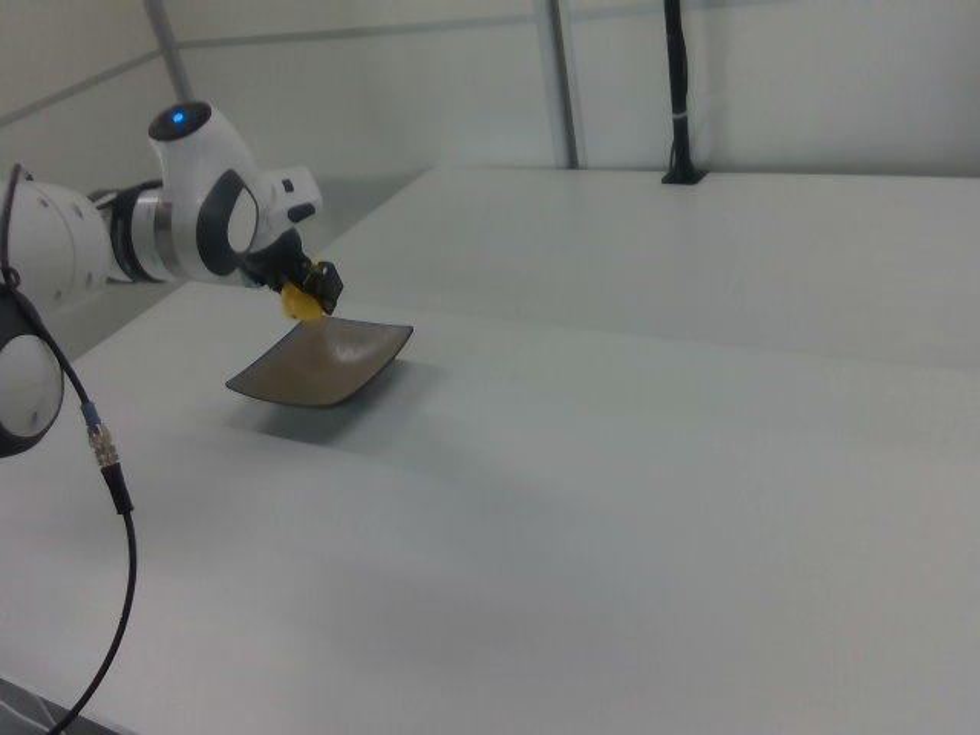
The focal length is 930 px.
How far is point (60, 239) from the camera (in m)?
0.719
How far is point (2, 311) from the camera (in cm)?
61.7
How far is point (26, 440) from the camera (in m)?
0.623
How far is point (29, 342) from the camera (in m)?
0.617
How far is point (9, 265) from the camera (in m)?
0.675
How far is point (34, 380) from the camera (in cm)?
61.2
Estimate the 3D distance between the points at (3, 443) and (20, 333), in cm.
7.3
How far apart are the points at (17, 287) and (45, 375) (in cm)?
10.2
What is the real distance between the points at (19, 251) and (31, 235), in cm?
1.9
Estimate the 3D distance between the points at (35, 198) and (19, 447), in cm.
21.2
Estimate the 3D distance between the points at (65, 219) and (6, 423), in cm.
20.2
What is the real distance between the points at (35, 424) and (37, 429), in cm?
0.6
